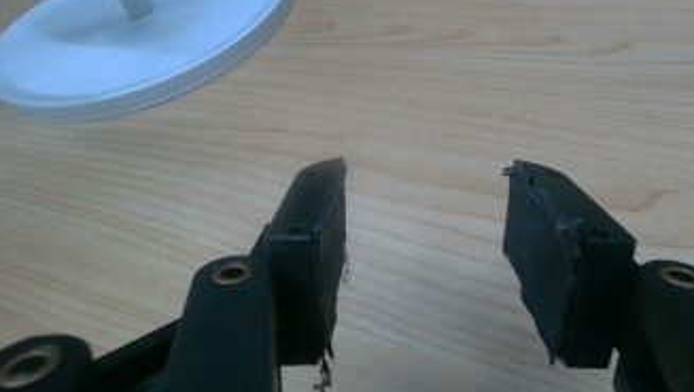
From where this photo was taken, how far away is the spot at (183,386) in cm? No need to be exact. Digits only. 5
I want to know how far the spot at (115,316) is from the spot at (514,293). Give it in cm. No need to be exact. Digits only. 15
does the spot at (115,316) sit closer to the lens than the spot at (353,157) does Yes
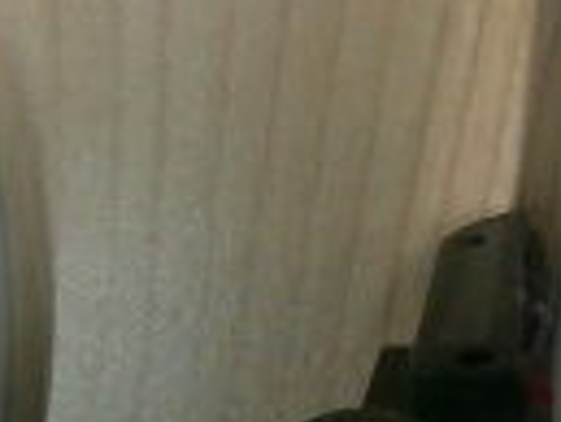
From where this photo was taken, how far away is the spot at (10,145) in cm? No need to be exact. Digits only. 12
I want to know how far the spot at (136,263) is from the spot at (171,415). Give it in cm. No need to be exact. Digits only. 2
